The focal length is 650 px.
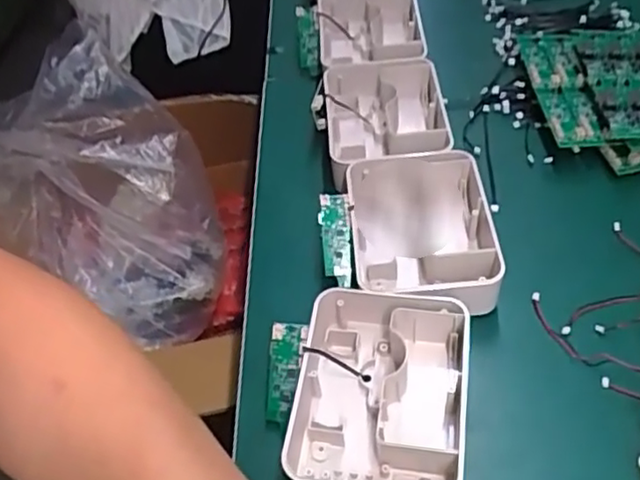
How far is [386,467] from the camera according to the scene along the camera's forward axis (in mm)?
375

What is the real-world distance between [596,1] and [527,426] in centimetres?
49.2

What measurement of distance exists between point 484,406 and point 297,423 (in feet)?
0.38

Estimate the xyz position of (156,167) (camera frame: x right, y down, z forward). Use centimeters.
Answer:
(-22.3, -9.9, 88.7)

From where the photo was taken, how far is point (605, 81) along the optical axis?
541mm

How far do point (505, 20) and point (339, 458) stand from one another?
0.50 meters

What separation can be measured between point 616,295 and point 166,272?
2.107ft

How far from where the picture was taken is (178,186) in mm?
925

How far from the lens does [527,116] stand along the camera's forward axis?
0.57 m

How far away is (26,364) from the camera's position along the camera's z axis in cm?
31.3

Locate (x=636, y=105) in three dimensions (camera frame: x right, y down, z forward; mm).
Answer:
(254, -109, 515)

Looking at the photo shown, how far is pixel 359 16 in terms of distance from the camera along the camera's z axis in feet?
2.21

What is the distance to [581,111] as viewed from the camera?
542 mm

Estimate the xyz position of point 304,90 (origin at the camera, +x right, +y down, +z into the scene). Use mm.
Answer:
(-15, -150, 651)

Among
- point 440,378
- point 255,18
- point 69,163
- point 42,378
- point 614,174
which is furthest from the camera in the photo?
point 255,18

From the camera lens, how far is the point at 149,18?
974 millimetres

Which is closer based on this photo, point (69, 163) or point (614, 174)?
point (614, 174)

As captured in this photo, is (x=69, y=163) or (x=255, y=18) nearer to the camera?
(x=69, y=163)

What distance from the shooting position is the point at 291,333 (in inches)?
15.98

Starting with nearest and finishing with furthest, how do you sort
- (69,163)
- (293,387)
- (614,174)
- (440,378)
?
1. (293,387)
2. (440,378)
3. (614,174)
4. (69,163)

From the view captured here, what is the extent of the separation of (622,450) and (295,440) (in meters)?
0.19

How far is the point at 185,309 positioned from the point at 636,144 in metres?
0.65

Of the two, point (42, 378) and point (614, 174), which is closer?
point (42, 378)
